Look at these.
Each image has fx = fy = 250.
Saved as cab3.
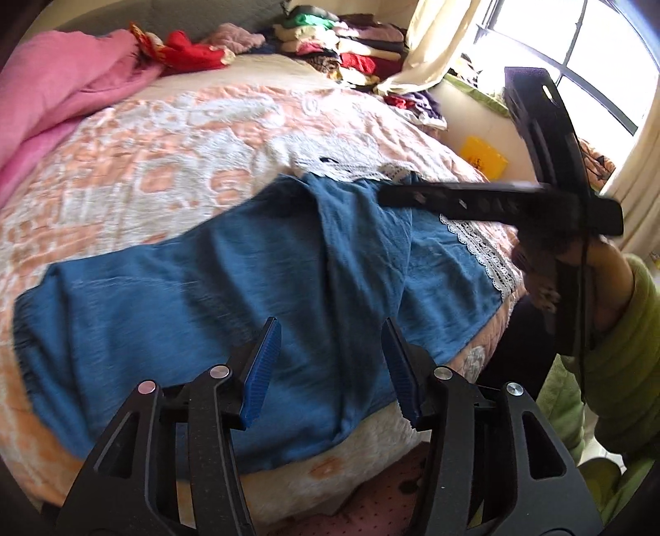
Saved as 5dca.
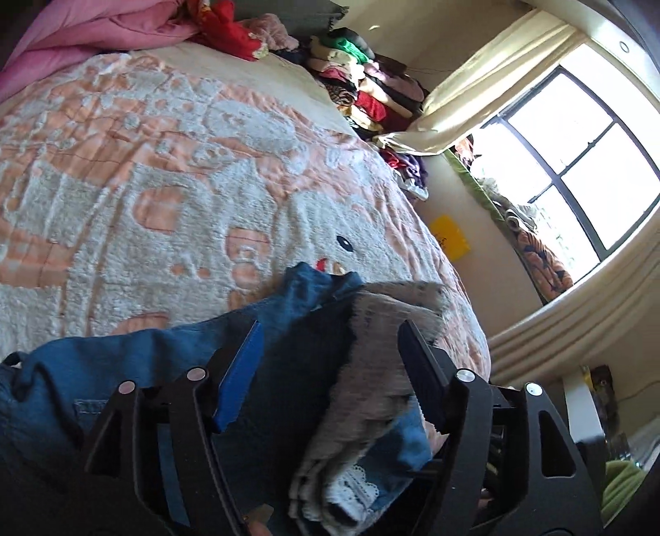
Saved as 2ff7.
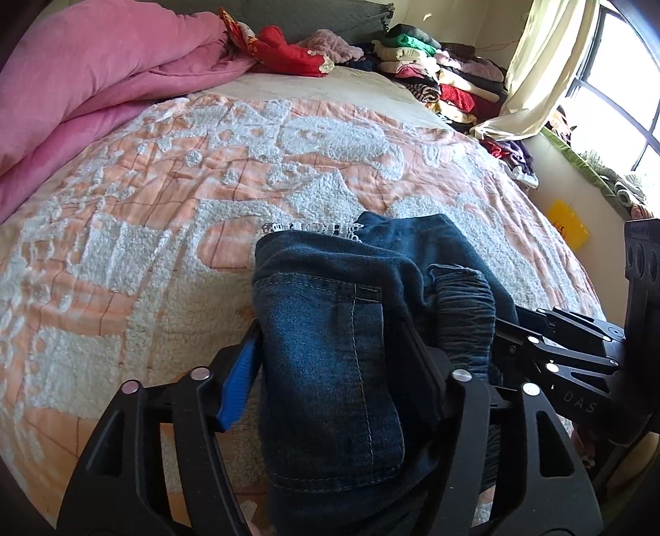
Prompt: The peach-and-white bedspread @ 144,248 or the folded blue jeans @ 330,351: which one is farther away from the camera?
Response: The peach-and-white bedspread.

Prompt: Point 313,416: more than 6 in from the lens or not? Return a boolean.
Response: False

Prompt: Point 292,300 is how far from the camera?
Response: Approximately 4.8 in.

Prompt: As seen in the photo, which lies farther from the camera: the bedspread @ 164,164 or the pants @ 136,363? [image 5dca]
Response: The bedspread.

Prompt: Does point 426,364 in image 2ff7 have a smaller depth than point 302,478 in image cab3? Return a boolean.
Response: True

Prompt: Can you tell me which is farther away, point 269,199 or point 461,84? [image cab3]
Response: Point 461,84.

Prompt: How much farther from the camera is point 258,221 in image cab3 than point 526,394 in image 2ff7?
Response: 6.2 in.

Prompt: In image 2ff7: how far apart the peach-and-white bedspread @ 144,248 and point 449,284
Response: Approximately 8.6 in.

